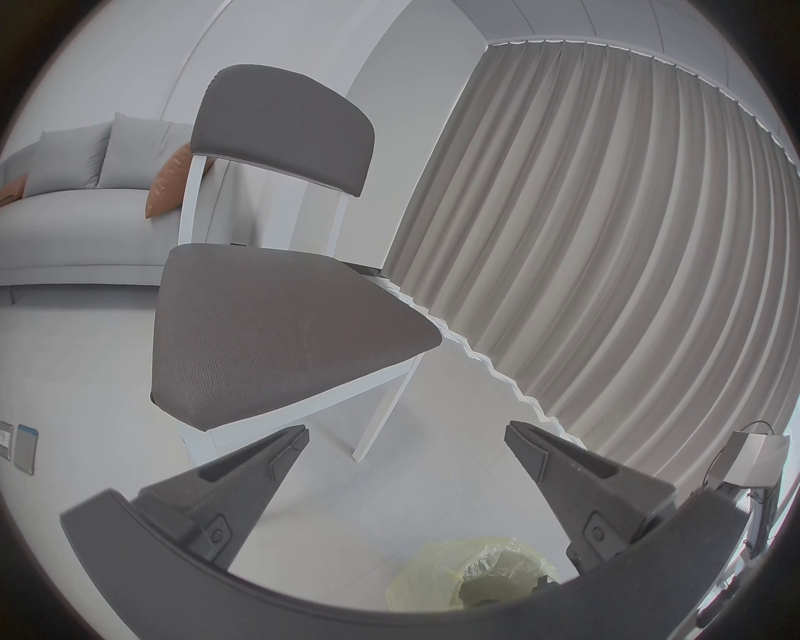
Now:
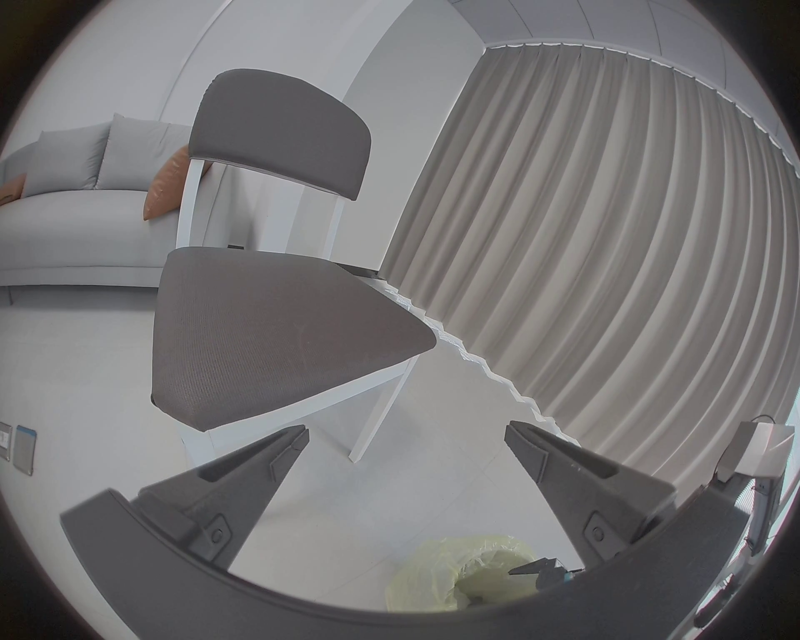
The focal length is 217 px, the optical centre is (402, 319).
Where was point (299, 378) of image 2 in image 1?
moved
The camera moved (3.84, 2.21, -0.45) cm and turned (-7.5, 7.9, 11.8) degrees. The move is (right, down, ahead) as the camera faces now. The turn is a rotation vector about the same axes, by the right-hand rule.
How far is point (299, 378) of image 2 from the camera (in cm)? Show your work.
In image 1: it moved, so can't triangulate
Depth by eye ≈ 18.0 cm
